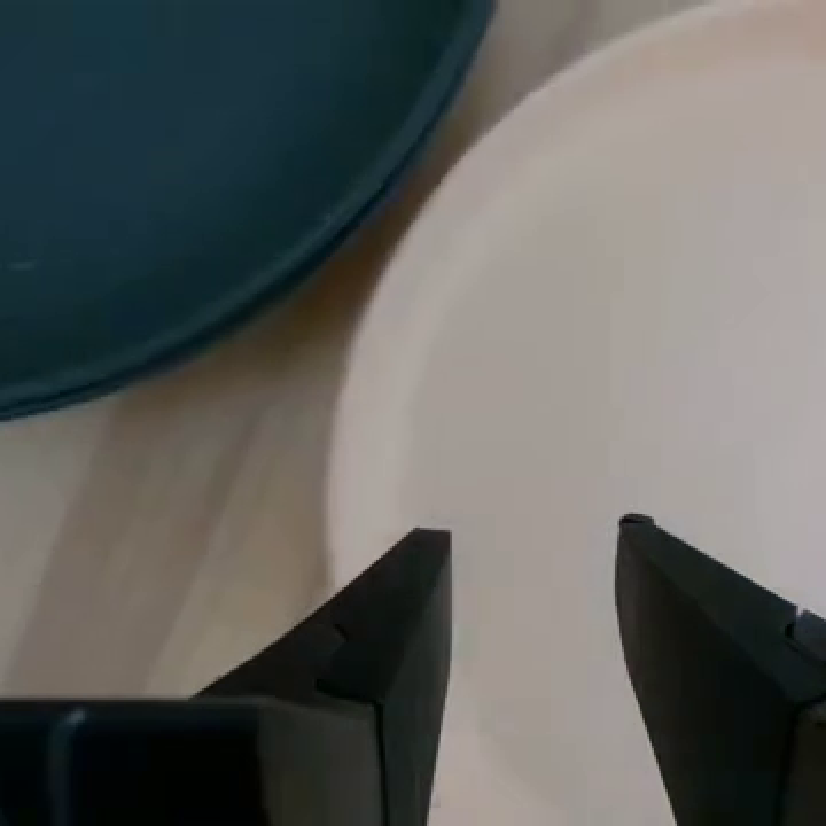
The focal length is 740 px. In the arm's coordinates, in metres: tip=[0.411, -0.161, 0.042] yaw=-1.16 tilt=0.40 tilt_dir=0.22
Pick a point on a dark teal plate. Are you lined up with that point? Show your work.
Dark teal plate: pixel (56, 175)
Spot straight below the gripper: (503, 509)
Gap right in the image ~ -0.090 m
Gap up in the image ~ 0.066 m
Image right, in the arm's axes = (cos(yaw), sin(yaw)) = (cos(-1.16), sin(-1.16)) = (0.399, -0.917)
Image up, in the arm's axes = (-sin(yaw), cos(yaw)) = (0.917, 0.399)
Move = gap right * image right + gap up * image up = -0.090 * (0.399, -0.917) + 0.066 * (0.917, 0.399) = (0.025, 0.109) m
Target = tip + move = (0.411, -0.161) + (0.025, 0.109) = (0.436, -0.052) m
Length of the move = sqrt(0.025**2 + 0.109**2) = 0.112 m
Lined up (within 0.02 m)? 0.112 >= 0.02, so no
